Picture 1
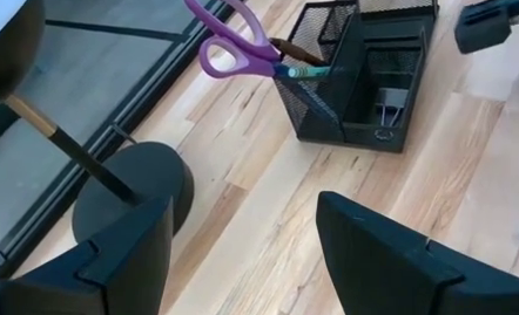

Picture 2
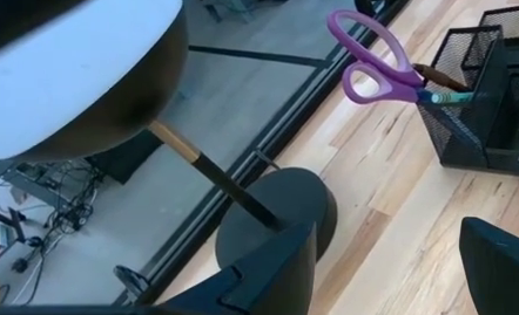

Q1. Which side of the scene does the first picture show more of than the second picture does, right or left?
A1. right

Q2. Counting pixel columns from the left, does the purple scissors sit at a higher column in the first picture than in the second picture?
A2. no

